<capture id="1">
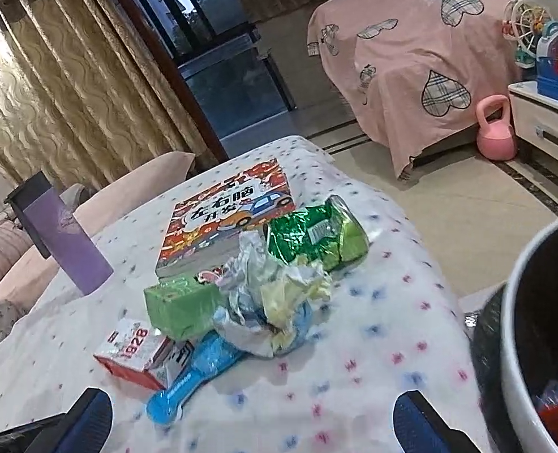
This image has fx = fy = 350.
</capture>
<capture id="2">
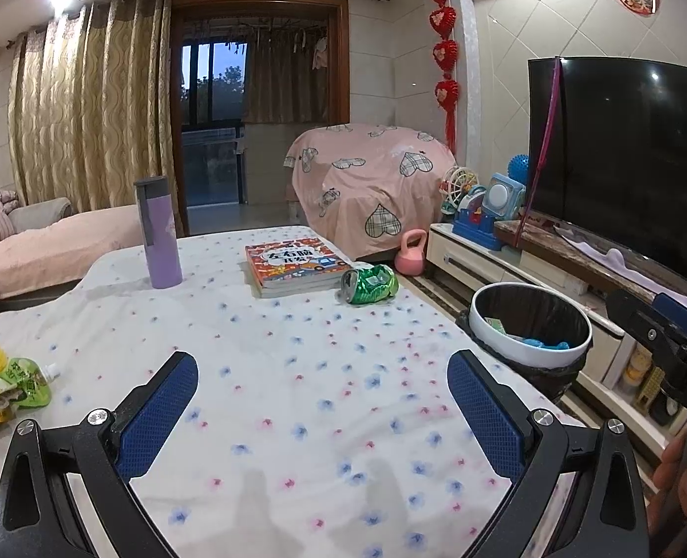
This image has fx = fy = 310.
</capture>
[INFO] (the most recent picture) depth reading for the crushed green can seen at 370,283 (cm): 48.8
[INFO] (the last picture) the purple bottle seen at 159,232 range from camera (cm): 43.7
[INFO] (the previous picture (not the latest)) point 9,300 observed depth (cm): 142.5
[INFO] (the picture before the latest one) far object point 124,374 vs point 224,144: point 224,144
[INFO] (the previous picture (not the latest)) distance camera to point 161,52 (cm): 205.9
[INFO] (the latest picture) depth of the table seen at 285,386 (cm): 30.2
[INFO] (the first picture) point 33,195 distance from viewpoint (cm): 39.2
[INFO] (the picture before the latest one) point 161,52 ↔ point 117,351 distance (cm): 231.3
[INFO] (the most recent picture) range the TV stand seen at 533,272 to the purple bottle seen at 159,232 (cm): 121.4
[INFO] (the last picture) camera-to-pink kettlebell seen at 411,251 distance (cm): 171.4
